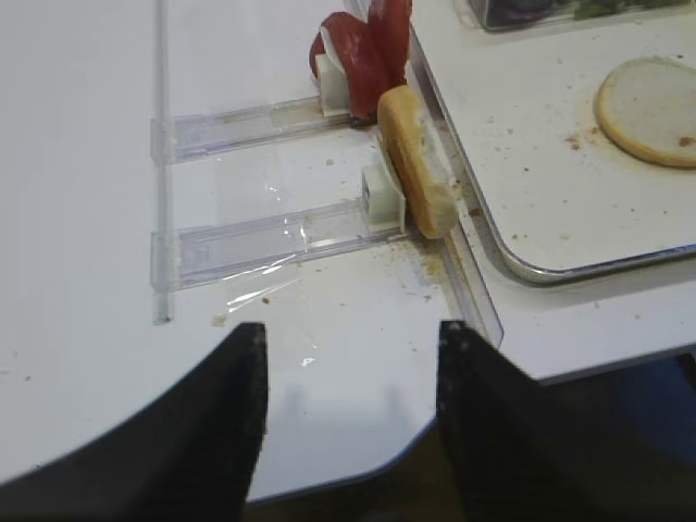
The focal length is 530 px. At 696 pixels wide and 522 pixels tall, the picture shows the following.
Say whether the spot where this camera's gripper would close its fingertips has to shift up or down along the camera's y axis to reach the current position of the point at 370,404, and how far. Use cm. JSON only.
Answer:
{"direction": "down", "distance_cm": 5.9}

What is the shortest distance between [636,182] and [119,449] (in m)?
0.350

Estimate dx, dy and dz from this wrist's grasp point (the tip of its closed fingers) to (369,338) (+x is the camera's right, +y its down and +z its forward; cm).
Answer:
(1.0, 2.9, 17.4)

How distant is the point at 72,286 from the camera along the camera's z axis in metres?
0.322

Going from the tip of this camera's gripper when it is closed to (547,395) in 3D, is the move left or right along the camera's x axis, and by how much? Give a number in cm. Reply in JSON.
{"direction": "right", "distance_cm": 3.0}

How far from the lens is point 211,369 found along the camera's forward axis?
93 mm

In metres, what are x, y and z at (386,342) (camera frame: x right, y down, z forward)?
(0.021, 0.059, 0.294)

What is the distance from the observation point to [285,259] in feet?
1.068

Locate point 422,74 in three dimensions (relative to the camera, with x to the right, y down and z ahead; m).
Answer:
(0.055, -0.122, 0.404)

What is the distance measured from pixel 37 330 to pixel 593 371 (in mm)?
309

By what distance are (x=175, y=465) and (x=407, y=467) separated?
0.218m

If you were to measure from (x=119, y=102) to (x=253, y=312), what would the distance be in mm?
215

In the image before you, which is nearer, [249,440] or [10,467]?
[249,440]

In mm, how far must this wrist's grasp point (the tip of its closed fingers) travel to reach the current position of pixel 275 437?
170

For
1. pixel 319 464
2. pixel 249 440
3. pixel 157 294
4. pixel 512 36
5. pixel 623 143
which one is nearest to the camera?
pixel 249 440

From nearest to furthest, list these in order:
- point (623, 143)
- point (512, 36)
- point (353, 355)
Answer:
point (353, 355), point (623, 143), point (512, 36)

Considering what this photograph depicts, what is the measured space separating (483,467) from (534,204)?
0.889ft

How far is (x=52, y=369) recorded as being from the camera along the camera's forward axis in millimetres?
294

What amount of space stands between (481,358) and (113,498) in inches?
2.51

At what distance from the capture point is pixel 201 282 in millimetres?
320

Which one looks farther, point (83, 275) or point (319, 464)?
point (83, 275)

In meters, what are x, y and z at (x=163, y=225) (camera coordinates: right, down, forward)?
(-0.119, -0.007, 0.344)

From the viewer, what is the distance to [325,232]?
0.335 meters

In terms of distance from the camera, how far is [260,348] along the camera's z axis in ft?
0.359

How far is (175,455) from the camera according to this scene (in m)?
0.067

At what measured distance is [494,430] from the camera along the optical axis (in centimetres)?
8.1

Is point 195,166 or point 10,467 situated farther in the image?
point 195,166
